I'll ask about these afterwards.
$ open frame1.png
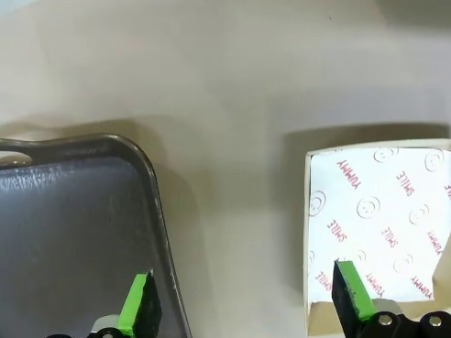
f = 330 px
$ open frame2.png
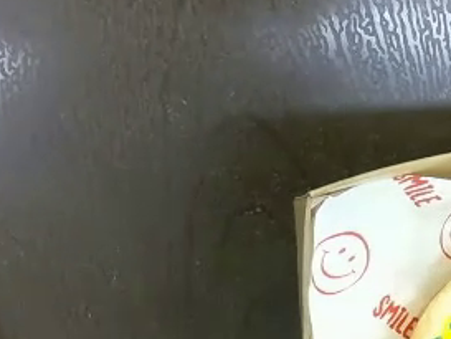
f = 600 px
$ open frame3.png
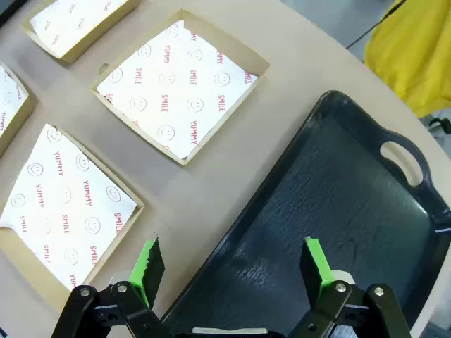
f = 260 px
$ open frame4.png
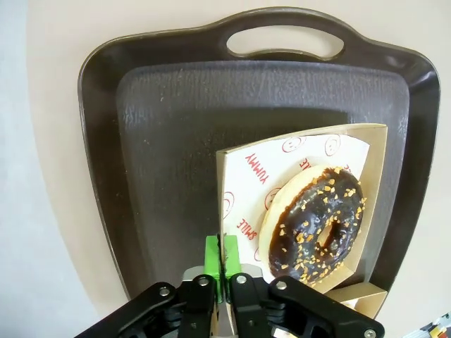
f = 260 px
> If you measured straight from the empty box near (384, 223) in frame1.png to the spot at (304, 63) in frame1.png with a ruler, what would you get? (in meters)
It comes to 0.13 m.
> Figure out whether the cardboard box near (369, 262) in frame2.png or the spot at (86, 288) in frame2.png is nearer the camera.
Should be the cardboard box near (369, 262) in frame2.png.
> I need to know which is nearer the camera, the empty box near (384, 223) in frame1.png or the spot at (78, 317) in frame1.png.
The empty box near (384, 223) in frame1.png is in front.
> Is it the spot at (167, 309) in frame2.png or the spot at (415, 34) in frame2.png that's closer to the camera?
Pretty sure it's the spot at (415, 34) in frame2.png.
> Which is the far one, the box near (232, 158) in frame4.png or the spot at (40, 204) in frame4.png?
The spot at (40, 204) in frame4.png.
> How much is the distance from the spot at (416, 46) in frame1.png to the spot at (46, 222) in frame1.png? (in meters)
~0.30 m
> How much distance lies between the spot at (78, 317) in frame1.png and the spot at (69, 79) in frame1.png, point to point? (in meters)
It comes to 0.21 m.
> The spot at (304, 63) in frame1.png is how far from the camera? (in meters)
About 0.20 m from the camera.
